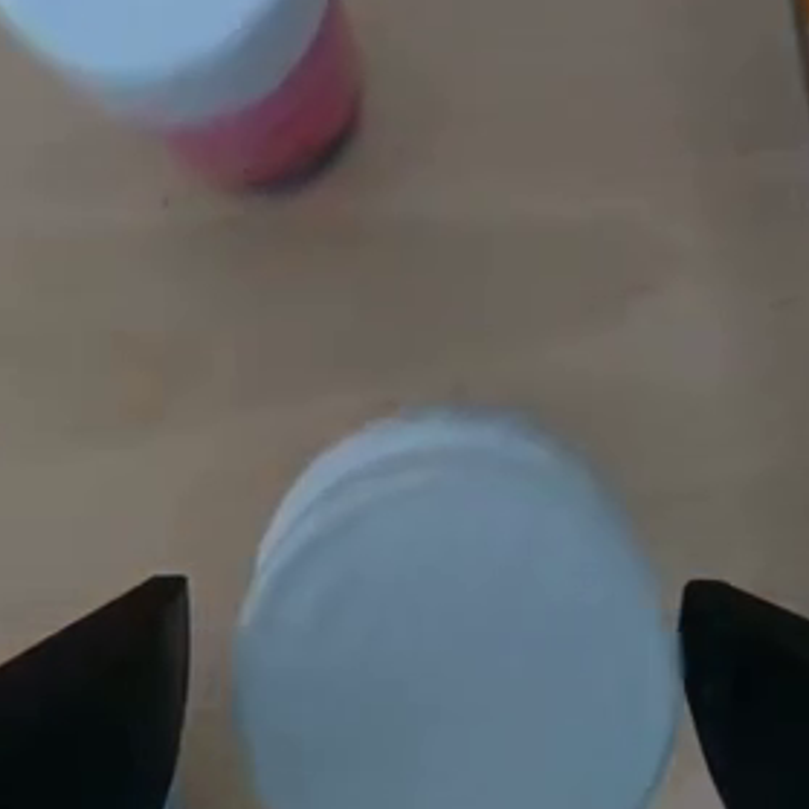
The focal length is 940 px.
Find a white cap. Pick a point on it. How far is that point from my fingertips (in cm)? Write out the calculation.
Where the fingertips would meet: at (452, 631), depth ≈ 11.0 cm
White cap: at (175, 18), depth ≈ 10.3 cm
Forward = object depth - fingertip depth = 10.3 - 11.0 = -0.7 cm
Right of the fingertips ≈ -3.1 cm
Down from the fingertips ≈ -6.9 cm
Total distance = √(forward² + right² + down²) = √((-0.7)² + (-3.1)² + (-6.9)²) = 7.6 cm
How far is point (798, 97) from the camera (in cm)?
17.2
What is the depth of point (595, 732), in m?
0.089
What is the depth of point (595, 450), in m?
0.181
